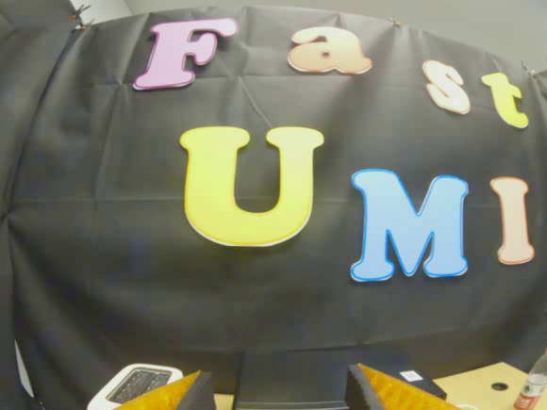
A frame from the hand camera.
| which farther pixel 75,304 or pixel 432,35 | pixel 432,35 |
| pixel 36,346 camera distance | 58 cm |
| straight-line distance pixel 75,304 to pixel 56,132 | 55 cm |
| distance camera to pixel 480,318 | 69 cm |
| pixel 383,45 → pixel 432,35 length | 28 cm |
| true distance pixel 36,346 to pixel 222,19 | 130 cm |
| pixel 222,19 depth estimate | 83 cm |
